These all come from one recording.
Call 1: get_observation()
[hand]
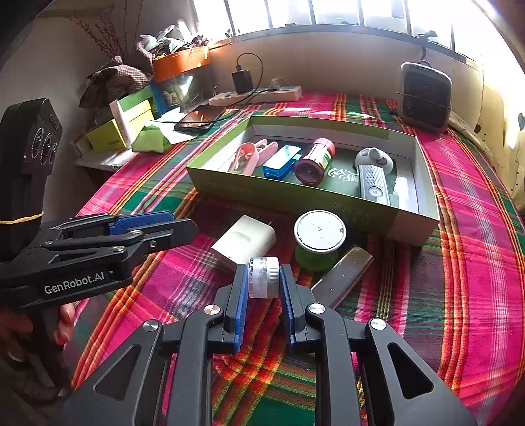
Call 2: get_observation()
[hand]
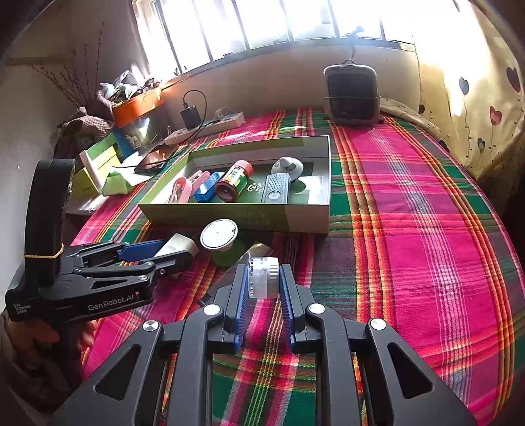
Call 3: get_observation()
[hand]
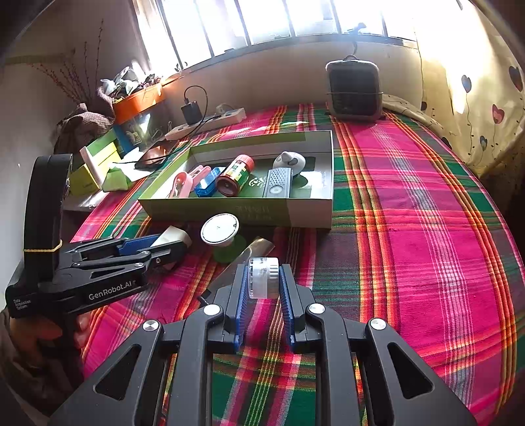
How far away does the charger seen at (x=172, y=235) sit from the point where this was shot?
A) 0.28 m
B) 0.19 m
B

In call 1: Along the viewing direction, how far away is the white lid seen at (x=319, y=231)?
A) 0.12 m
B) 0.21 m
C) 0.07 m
A

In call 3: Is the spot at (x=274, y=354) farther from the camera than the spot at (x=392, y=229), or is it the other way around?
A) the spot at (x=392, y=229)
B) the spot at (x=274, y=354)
A

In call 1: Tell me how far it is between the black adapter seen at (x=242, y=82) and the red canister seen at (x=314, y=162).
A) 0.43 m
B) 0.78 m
A

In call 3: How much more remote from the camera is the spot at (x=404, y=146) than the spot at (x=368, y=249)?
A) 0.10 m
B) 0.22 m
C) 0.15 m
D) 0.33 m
A

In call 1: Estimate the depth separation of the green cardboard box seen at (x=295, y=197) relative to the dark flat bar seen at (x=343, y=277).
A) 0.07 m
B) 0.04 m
B

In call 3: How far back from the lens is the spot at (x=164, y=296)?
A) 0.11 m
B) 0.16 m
B

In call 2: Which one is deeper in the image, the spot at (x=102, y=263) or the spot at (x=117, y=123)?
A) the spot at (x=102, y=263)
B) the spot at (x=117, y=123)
B

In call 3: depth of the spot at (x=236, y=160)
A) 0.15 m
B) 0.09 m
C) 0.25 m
C

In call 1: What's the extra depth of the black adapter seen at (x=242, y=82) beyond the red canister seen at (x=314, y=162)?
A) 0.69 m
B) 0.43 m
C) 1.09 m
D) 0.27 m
D

